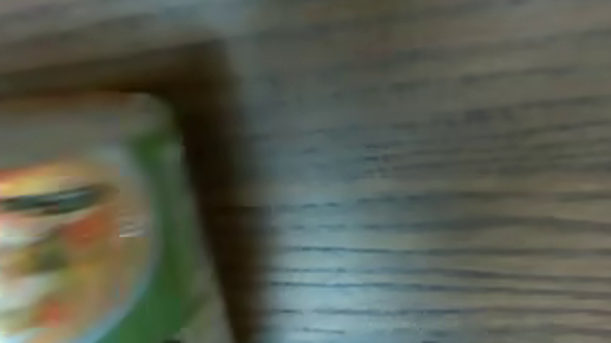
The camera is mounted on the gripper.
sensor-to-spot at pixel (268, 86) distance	154 millimeters
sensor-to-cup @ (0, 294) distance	110 millimeters
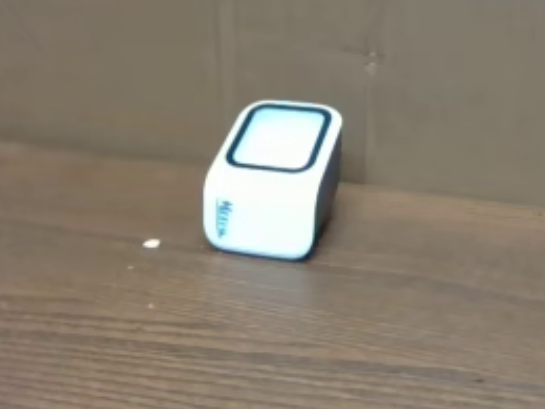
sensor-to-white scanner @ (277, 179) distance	510 millimeters
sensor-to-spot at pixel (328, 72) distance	619 millimeters
